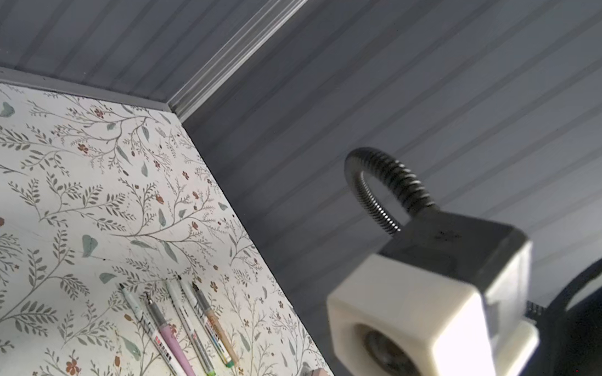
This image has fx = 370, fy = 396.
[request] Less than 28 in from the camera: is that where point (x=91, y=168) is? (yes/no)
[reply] yes
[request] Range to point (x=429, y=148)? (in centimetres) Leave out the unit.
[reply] 73
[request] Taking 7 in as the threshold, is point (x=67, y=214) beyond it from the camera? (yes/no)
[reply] yes
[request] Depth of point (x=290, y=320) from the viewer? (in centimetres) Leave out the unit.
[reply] 70
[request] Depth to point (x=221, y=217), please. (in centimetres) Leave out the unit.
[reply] 68
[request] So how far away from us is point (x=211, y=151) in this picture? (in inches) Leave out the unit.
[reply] 32
